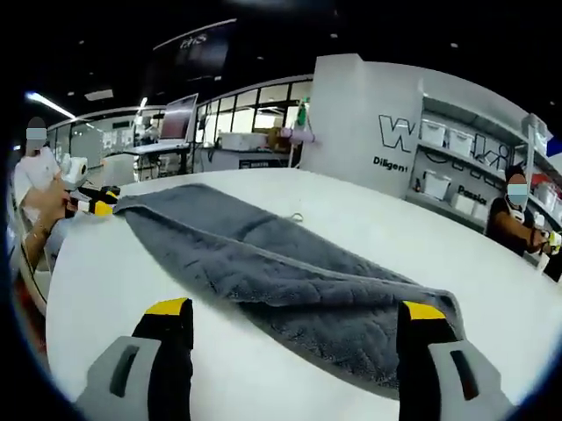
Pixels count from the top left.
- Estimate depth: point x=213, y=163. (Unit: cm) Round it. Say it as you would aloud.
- two hundred fifty-four centimetres
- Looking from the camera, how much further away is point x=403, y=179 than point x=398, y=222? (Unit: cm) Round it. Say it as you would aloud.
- one hundred sixty-eight centimetres
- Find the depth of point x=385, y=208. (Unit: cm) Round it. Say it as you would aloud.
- fifty-nine centimetres
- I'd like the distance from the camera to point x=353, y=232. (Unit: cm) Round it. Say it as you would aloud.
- thirty-seven centimetres
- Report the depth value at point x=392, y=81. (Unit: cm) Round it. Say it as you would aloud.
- one hundred eighty centimetres
